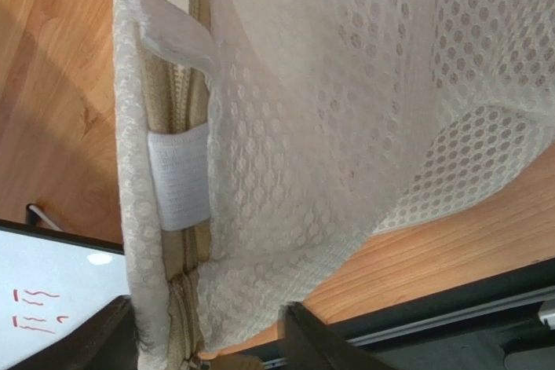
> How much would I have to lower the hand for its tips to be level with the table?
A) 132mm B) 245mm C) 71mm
A) 132mm
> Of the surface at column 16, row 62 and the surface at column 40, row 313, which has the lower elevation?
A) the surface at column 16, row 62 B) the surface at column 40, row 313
A) the surface at column 16, row 62
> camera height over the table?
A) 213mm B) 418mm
A) 213mm
